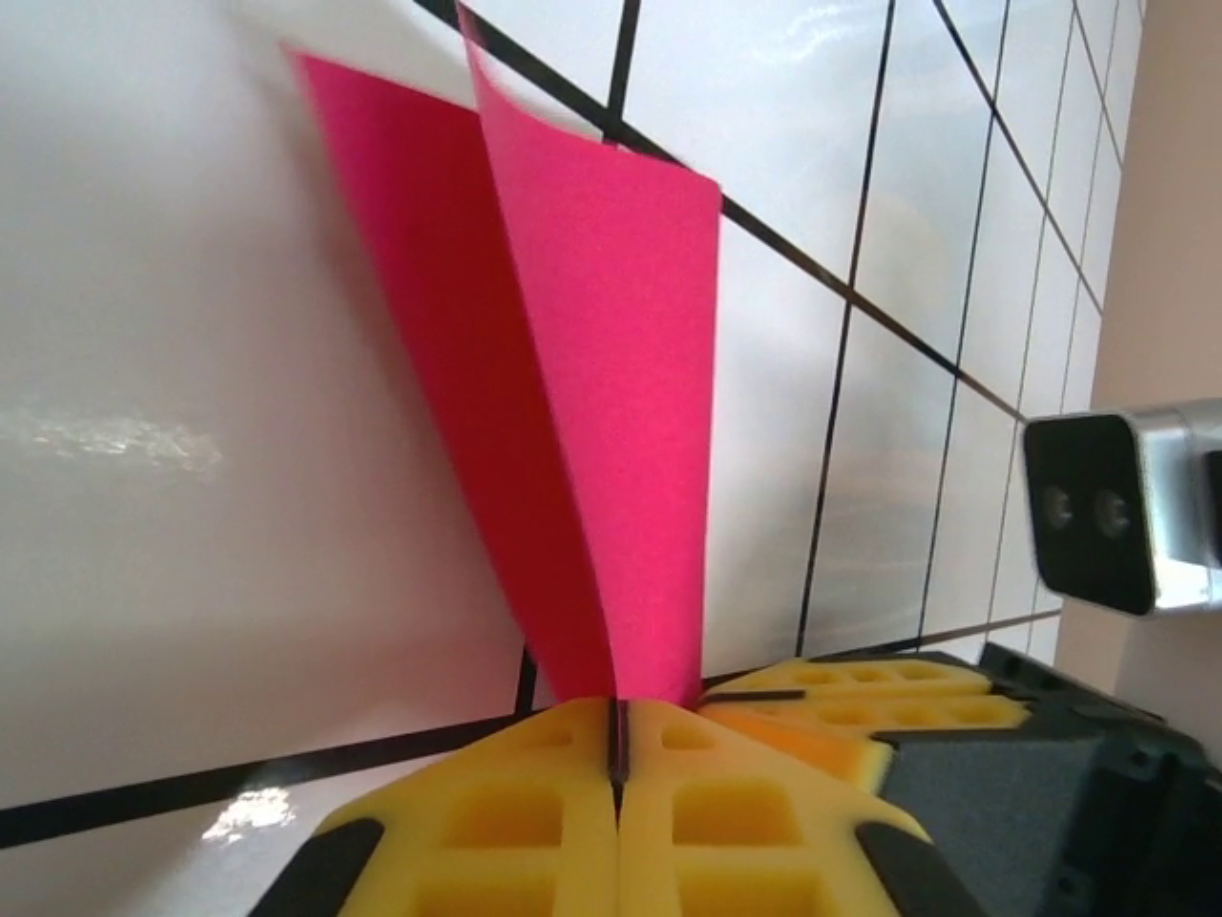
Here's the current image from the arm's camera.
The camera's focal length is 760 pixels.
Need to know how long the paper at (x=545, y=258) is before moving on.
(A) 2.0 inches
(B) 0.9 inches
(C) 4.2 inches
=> (C) 4.2 inches
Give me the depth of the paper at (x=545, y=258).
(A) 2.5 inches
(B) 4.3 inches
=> (B) 4.3 inches
